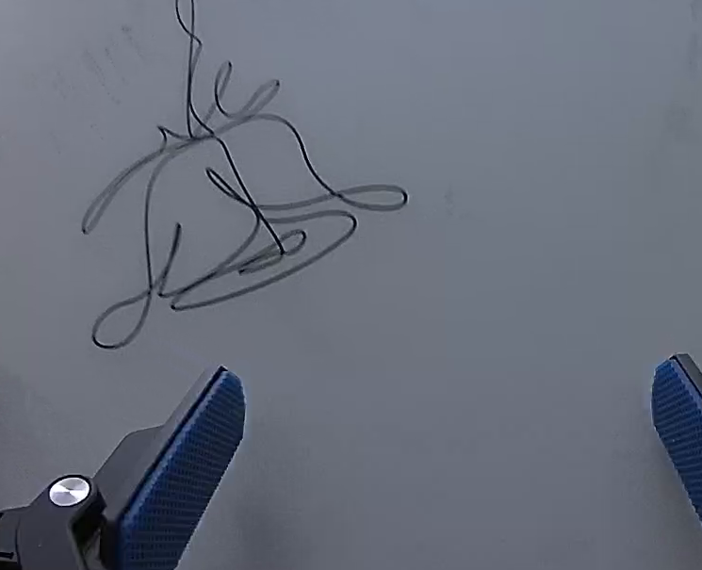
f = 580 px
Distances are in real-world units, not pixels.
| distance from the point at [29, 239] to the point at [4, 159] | 6 centimetres |
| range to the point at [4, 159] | 20 centimetres |
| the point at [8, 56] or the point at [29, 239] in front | the point at [29, 239] |
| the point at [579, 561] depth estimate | 10 centimetres |
